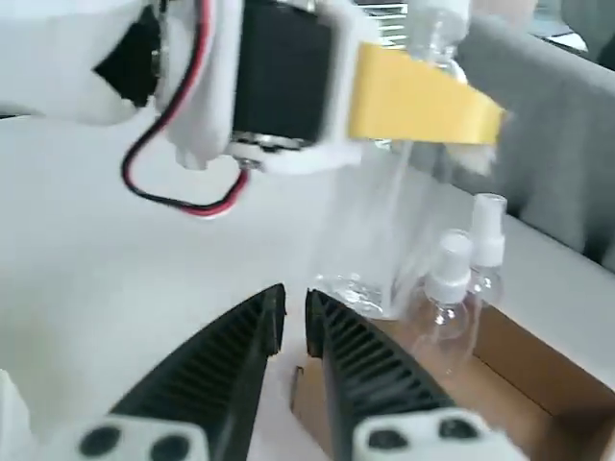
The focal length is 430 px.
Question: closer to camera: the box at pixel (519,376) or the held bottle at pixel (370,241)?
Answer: box

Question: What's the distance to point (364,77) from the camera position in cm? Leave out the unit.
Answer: 11.2

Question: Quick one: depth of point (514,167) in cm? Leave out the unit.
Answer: 48.9

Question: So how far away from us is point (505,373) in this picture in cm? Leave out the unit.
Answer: 34.2

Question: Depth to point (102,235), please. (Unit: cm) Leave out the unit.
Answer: 40.3

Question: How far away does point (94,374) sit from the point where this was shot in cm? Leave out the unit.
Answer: 29.8

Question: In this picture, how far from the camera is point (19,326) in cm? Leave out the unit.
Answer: 31.8

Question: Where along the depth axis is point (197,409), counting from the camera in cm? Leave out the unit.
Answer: 8.4

